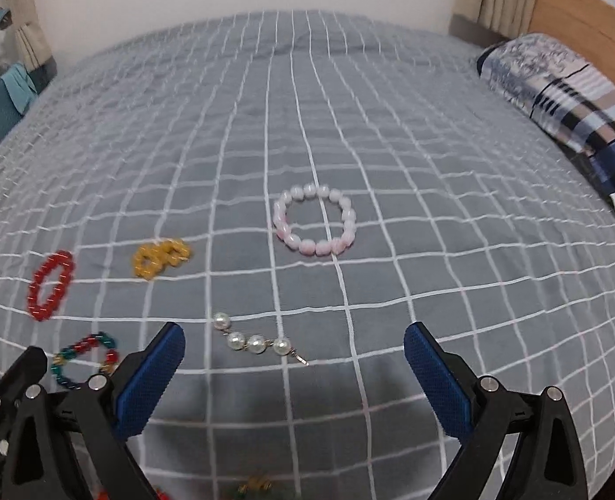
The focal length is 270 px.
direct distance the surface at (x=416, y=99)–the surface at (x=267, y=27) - 53cm
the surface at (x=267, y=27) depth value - 60cm
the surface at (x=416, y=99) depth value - 42cm
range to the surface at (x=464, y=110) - 43cm
